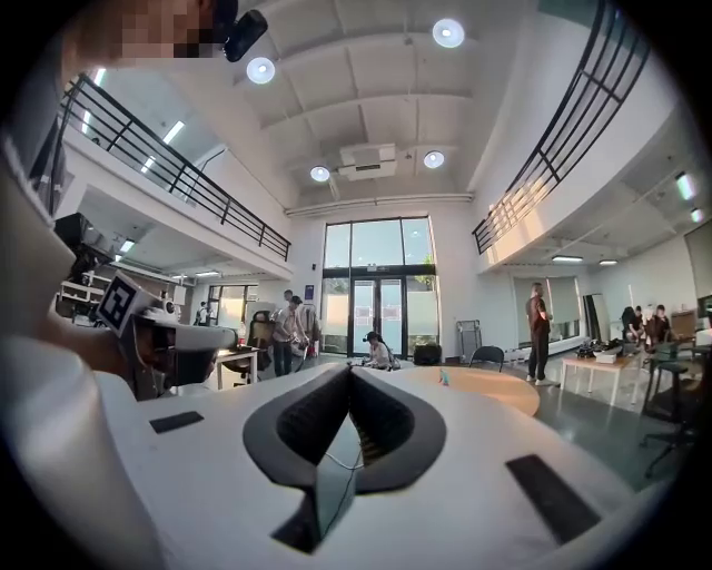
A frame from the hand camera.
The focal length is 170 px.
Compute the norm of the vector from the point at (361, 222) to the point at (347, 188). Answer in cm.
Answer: Around 121.2 cm.
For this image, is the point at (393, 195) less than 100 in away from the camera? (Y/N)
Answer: N.
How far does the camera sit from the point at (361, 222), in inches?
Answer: Around 200.2 in.
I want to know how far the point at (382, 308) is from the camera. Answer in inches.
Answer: Around 177.5 in.
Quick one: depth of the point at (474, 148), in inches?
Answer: Around 109.8 in.
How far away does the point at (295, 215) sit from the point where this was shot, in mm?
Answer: Around 5137 mm.
